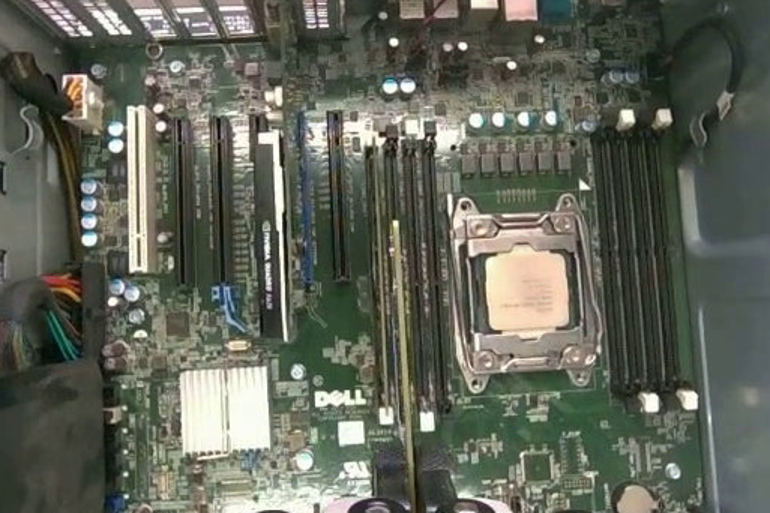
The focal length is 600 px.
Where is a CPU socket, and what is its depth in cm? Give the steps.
Location: (526, 293)
Edge pixels: (519, 213), (530, 370)
Span in pixels = sqrt((530 - 519)**2 + (370 - 213)**2) = 157 px
Real span ~ 8.3 cm
Distance from the camera = focal length * real span / span in pixels = 600 * 8.3 / 157 = 31.7 cm
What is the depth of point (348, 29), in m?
0.33
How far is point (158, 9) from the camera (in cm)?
28.7
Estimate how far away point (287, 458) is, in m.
0.31
